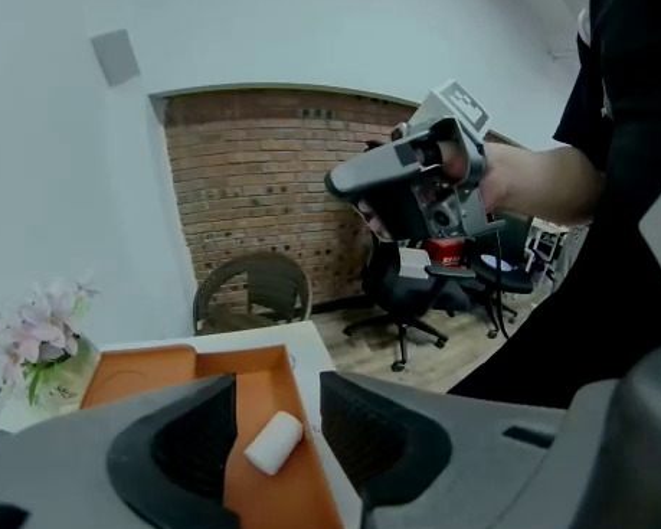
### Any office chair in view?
Yep.

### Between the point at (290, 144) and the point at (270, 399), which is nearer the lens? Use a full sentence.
Looking at the point at (270, 399) and the point at (290, 144), what sits nearer the lens is the point at (270, 399).

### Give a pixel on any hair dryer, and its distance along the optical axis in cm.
I can't see the hair dryer here.

